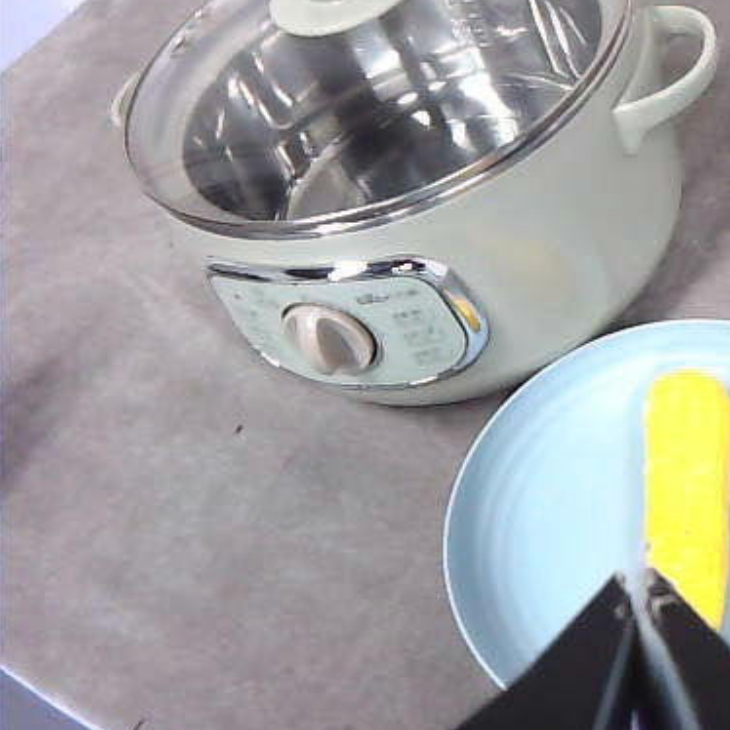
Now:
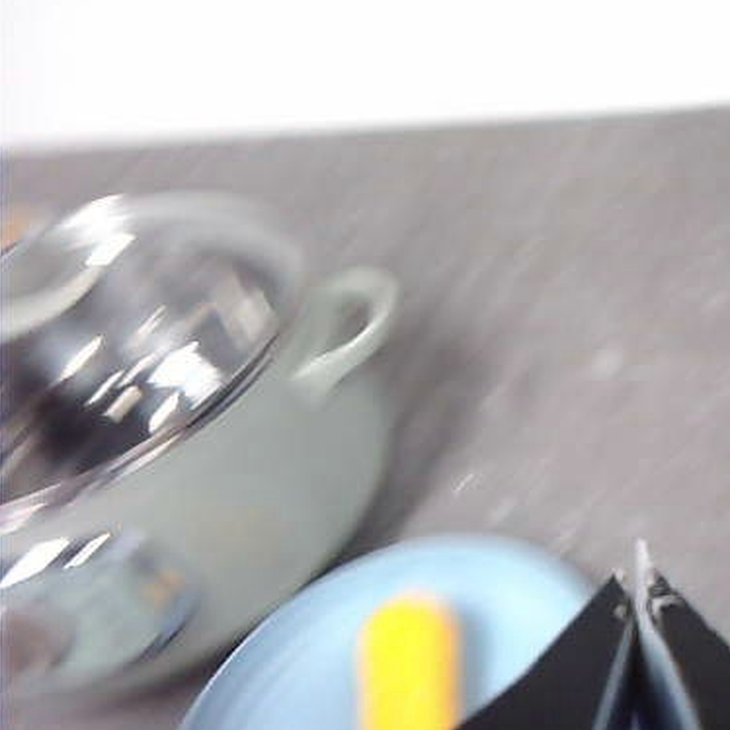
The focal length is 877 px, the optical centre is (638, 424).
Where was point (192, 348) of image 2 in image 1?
[489, 70]
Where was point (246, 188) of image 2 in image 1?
out of view
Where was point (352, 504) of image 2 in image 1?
[641, 265]
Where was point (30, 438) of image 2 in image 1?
[331, 145]
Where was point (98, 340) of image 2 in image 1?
[402, 49]
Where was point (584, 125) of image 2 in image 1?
out of view
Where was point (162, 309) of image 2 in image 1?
[467, 22]
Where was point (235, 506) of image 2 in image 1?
[538, 247]
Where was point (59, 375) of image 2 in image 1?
[363, 82]
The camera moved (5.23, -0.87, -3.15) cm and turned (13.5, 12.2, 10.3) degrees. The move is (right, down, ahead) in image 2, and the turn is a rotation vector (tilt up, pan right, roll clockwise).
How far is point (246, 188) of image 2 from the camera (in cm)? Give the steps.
In image 1: out of view, so can't triangulate
Depth ≈ 78.3 cm
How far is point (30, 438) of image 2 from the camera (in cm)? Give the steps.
In image 1: (331, 145)
Lens distortion: small
With the camera's turn undone = (331, 145) rotated by (-13.5, -12.2, -10.3) degrees = (88, 422)
Parallax in x = 88 − 30 = 58 px
Pixels from centre = 88 − 638 = -550 px
Depth = (focal length × move right − pixels from centre × move ahead) ÷ parallax = (877 × 5.23 − (-550) × (-3.15)) ÷ 58 = (4586.71 − 1732.5) ÷ 58 = 2854.21 ÷ 58 = 49.2 cm
